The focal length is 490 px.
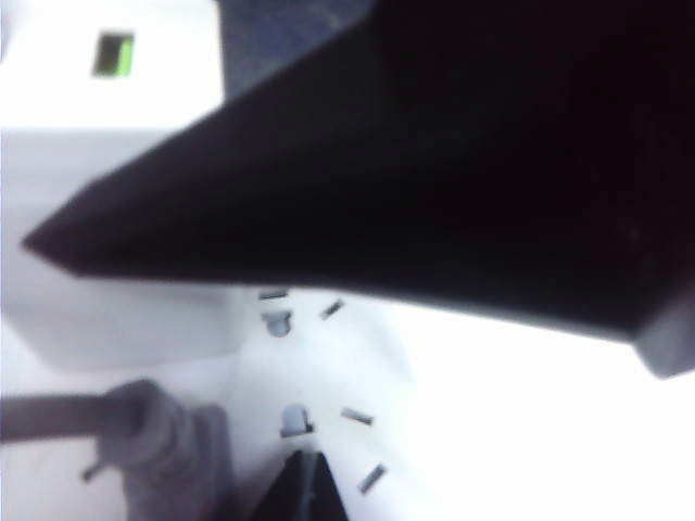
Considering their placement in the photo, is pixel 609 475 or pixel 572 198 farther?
pixel 609 475

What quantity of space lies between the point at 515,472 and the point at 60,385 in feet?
0.327

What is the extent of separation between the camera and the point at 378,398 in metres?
0.111

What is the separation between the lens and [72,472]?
10.3 cm

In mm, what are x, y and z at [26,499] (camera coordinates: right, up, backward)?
(-67, -49, -100)

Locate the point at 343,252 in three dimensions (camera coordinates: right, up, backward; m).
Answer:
(-0.002, 0.001, -0.061)

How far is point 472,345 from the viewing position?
122mm

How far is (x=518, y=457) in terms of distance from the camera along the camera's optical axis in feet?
0.359

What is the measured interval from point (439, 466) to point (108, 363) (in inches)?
2.92

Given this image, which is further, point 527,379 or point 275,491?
point 527,379

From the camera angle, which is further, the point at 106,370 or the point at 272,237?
the point at 106,370

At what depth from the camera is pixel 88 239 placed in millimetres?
65

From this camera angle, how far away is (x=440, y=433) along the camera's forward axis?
109 millimetres

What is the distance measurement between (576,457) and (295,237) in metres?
0.090

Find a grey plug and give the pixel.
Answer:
(163,445)

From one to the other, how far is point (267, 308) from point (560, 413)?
74mm

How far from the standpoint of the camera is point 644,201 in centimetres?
5.5

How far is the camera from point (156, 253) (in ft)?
0.214
